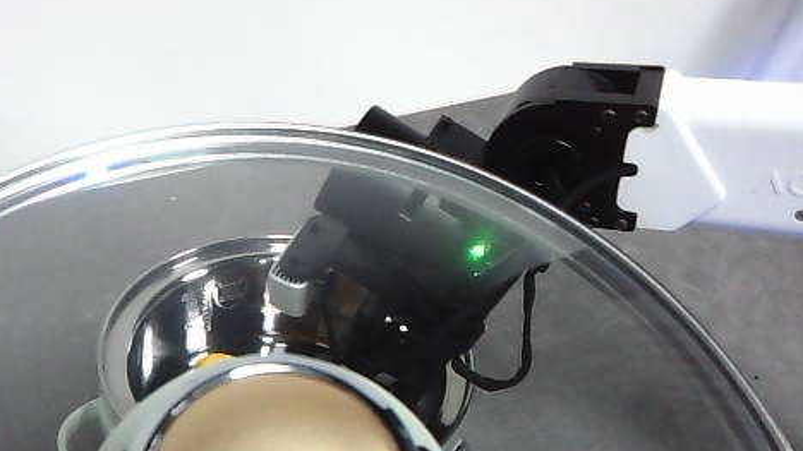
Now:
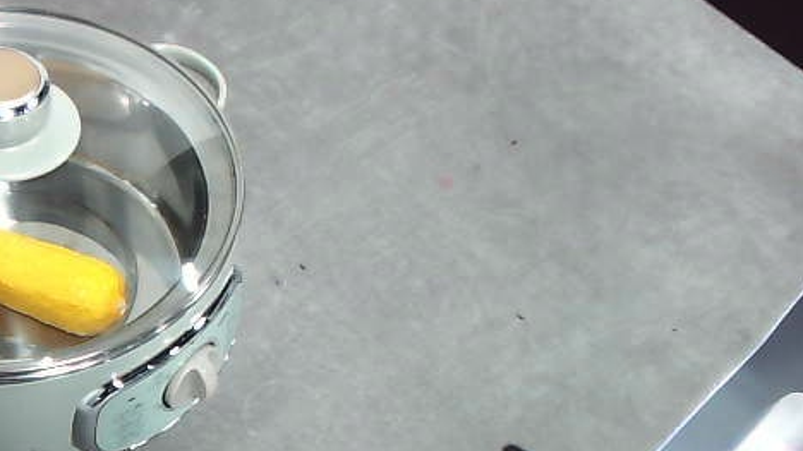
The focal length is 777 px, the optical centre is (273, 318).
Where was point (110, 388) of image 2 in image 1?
out of view
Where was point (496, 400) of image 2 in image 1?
out of view
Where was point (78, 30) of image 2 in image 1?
hidden
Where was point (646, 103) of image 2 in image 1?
out of view
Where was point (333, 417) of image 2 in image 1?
out of view
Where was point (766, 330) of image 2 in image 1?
out of view
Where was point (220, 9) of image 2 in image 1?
hidden
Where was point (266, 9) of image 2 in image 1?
hidden
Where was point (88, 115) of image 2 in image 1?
hidden
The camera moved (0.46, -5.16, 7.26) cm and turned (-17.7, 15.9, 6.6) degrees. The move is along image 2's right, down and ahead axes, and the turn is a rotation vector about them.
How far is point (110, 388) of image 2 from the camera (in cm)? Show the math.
In image 1: out of view, so can't triangulate
Depth by eye ≈ 36.5 cm
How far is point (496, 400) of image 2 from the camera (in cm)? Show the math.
In image 1: out of view, so can't triangulate
Depth by eye ≈ 53.5 cm
